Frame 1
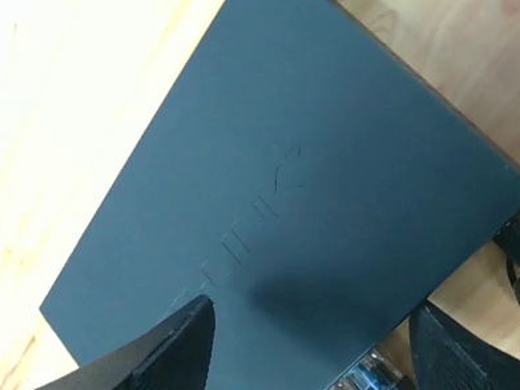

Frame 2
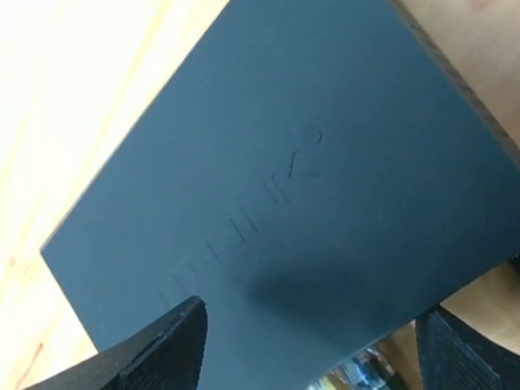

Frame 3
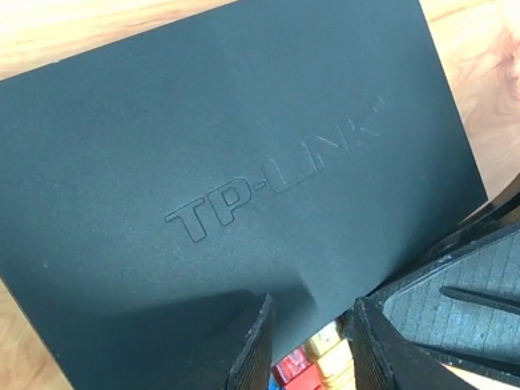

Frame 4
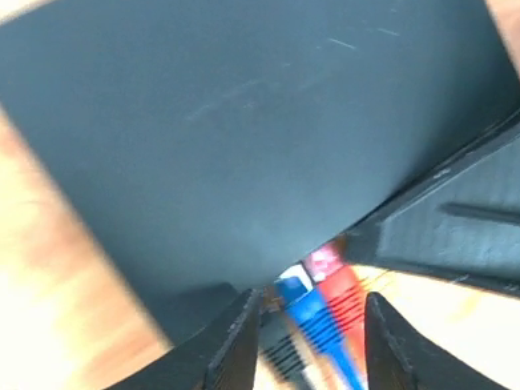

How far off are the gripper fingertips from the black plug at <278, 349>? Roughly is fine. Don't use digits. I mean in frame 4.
Three centimetres

